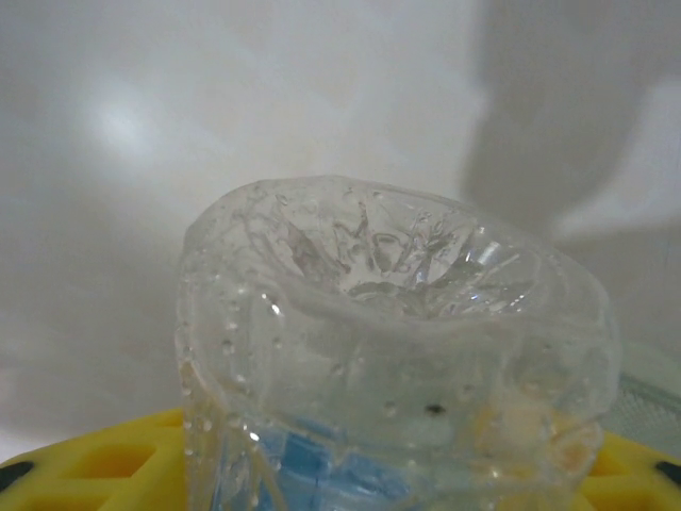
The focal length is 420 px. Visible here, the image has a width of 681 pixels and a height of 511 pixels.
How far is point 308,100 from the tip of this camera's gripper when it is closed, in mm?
172

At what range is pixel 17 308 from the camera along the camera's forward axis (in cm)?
28.2

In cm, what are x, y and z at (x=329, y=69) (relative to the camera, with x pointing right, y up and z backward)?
(-0.5, 9.5, -20.9)

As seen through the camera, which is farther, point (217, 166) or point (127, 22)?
point (217, 166)

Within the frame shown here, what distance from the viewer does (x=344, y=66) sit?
0.684 feet

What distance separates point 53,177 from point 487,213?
0.830ft

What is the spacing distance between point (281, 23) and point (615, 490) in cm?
21.2

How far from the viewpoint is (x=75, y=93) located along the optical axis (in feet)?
0.692

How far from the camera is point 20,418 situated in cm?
34.4

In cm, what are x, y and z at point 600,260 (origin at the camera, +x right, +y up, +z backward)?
(17.3, -0.1, -27.6)

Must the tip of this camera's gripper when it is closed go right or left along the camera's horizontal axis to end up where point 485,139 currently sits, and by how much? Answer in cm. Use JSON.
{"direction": "right", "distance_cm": 8.0}

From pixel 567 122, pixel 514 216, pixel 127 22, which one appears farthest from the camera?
pixel 514 216

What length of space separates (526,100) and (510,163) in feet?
0.113

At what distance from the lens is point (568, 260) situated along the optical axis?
0.900ft

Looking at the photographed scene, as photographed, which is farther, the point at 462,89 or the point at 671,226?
the point at 671,226

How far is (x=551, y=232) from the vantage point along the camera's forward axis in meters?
0.263

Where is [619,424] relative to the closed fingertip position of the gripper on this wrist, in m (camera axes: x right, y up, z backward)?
(0.137, -0.045, -0.111)

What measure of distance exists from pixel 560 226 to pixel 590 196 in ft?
0.078

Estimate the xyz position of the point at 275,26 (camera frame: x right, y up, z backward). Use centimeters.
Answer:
(-3.1, 11.1, -19.8)

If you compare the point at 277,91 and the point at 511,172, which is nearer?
the point at 277,91

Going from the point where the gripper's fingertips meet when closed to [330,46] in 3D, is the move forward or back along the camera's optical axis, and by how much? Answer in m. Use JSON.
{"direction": "forward", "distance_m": 0.110}

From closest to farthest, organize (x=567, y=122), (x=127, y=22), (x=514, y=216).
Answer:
(x=127, y=22), (x=567, y=122), (x=514, y=216)

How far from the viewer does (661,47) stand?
20.7 cm

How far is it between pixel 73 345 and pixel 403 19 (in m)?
0.304

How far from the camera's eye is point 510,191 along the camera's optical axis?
247 mm

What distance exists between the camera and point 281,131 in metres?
0.224

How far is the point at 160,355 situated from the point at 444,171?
0.780 feet
